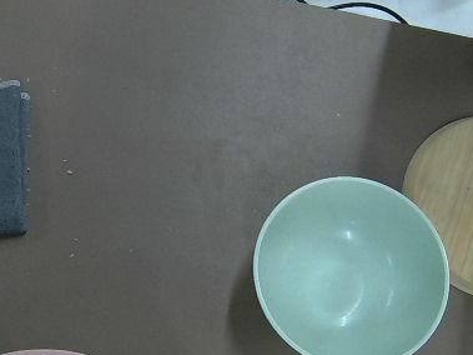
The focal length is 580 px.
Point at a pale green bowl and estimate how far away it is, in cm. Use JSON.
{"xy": [352, 266], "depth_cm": 44.1}
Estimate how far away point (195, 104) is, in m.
0.476
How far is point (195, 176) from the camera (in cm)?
46.4
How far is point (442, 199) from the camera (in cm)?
45.5
